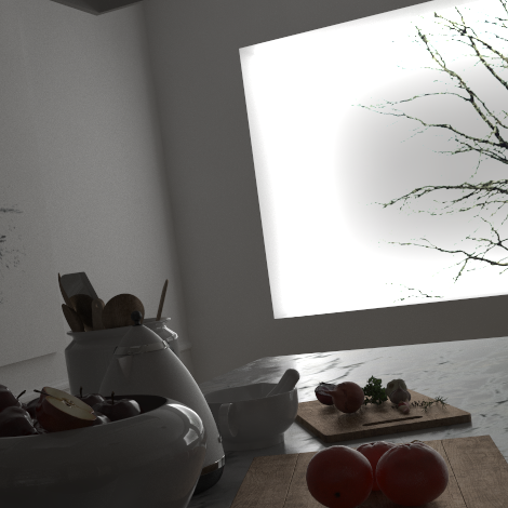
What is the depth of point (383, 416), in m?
1.553
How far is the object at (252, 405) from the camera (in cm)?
146.0
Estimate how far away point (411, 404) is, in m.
1.525
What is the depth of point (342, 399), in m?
1.514
